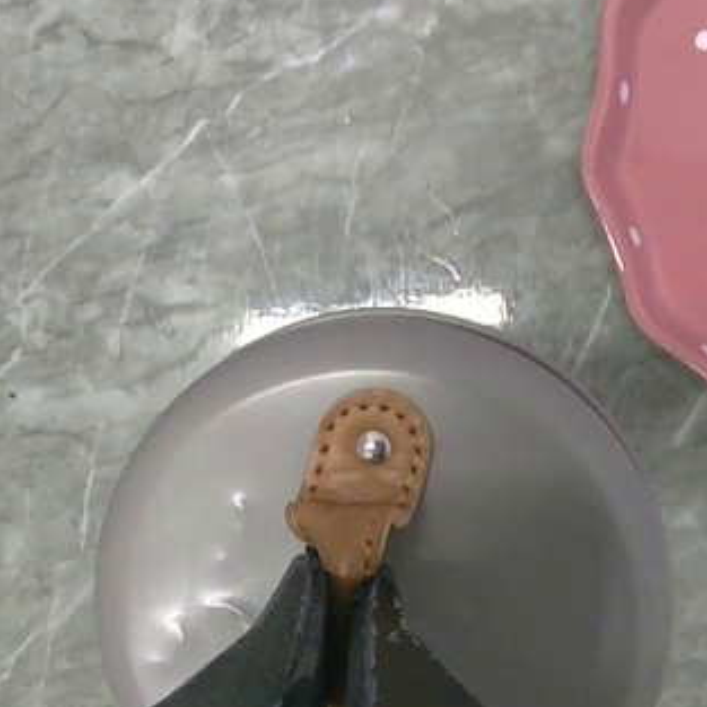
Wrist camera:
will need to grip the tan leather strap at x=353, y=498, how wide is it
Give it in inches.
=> About 0.7in.
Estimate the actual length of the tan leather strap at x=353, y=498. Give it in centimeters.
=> About 3.2cm.
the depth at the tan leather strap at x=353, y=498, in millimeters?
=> About 144mm.
